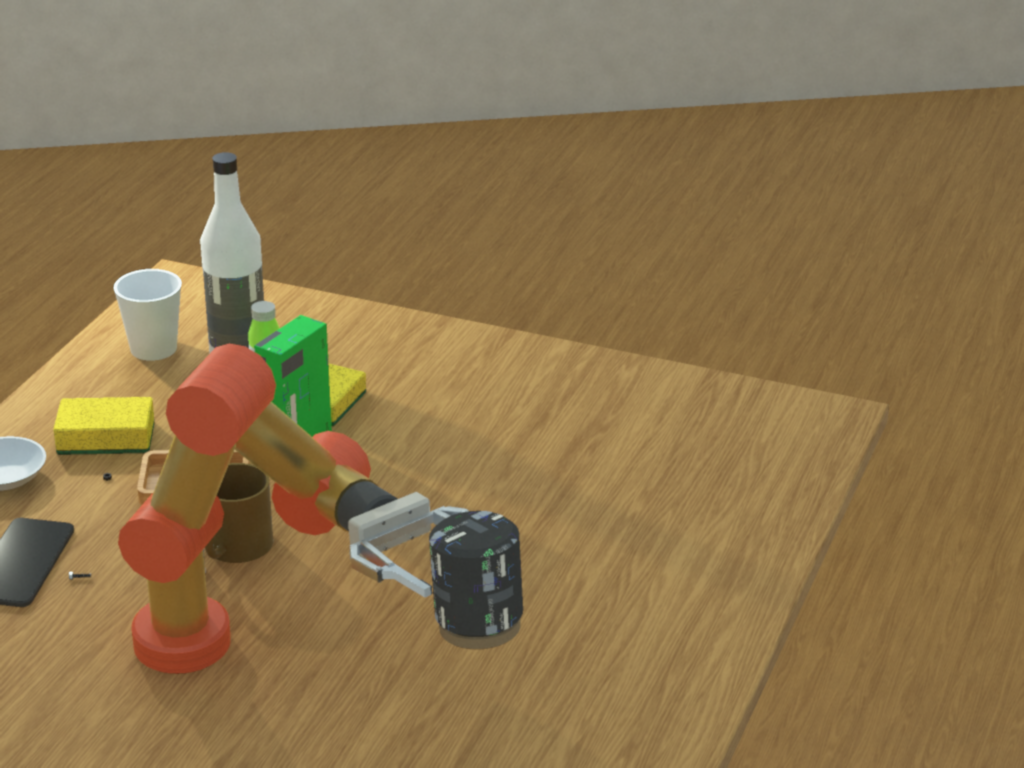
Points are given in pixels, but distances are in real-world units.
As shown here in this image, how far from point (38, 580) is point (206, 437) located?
0.420 metres

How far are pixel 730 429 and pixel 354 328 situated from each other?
0.551 metres

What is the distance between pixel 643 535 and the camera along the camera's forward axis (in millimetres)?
2594

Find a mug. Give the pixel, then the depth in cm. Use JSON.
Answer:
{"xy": [243, 516], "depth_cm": 251.3}

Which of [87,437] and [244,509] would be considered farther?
[87,437]

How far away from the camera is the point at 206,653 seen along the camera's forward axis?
7.769ft

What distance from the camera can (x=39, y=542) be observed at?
2564 mm

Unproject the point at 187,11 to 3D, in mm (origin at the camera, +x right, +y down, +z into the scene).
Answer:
(-776, -891, 5291)

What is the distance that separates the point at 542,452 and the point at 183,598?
57.3cm

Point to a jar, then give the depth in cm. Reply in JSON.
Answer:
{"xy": [476, 579], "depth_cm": 216.3}

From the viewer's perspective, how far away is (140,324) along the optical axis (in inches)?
113.94

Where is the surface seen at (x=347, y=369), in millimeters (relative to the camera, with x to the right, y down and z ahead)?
(-212, -19, 2853)

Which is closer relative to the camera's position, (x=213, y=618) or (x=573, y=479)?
(x=213, y=618)

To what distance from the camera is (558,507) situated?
8.670 ft

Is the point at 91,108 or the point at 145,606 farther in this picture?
the point at 91,108

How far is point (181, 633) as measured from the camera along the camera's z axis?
7.771 ft

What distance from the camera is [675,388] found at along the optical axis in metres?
2.875

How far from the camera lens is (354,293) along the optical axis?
4793 millimetres

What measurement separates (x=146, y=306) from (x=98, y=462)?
252 millimetres
